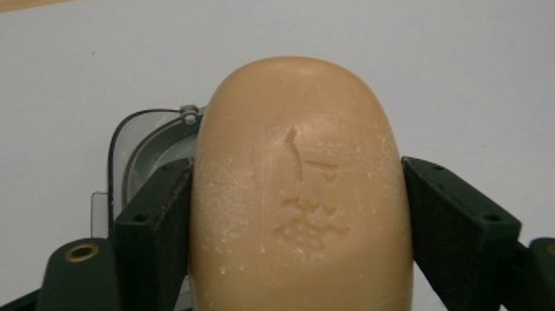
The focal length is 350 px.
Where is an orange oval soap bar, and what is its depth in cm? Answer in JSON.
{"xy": [301, 258], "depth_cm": 7.2}
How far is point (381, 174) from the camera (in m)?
0.083
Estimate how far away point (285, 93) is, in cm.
8.9
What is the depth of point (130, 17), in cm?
30.4
